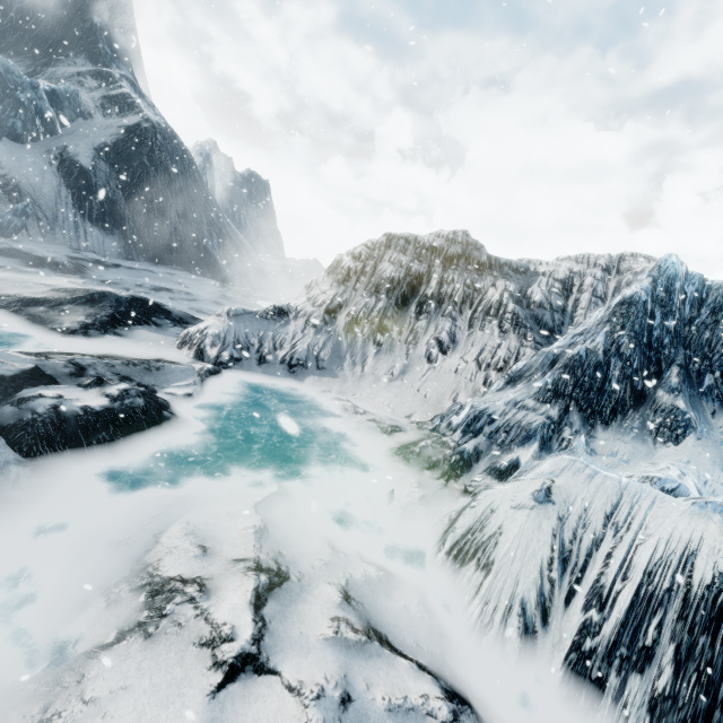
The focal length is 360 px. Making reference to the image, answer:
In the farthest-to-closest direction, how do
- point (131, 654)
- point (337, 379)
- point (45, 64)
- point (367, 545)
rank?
point (45, 64)
point (337, 379)
point (367, 545)
point (131, 654)

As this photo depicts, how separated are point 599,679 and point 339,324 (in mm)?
8962

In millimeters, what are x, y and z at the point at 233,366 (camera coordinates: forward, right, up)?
(8617, -3056, -121)

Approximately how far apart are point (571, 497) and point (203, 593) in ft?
12.4

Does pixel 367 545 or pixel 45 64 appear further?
pixel 45 64

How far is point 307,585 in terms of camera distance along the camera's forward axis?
10.3 feet

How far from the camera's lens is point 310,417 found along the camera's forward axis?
743 cm

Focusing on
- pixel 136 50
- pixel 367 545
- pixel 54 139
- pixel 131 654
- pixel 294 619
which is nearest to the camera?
pixel 131 654

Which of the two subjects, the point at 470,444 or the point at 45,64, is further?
the point at 45,64

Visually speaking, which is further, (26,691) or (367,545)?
(367,545)

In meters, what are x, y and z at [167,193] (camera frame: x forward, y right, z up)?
(26.36, -14.13, 12.23)

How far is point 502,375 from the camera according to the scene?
30.9ft

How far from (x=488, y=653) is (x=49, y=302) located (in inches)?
455

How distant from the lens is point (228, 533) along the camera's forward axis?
361cm

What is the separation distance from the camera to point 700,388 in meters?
7.03

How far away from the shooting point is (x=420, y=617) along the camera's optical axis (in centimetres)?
330

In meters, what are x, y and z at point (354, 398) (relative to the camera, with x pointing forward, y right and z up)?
(8.73, -0.18, -0.89)

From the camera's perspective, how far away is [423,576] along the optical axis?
3961 millimetres

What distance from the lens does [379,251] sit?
39.7 feet

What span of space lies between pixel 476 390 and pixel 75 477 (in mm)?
8061

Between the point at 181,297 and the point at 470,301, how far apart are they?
40.5ft

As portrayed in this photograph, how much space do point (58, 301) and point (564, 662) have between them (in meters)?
12.1

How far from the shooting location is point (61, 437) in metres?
4.19
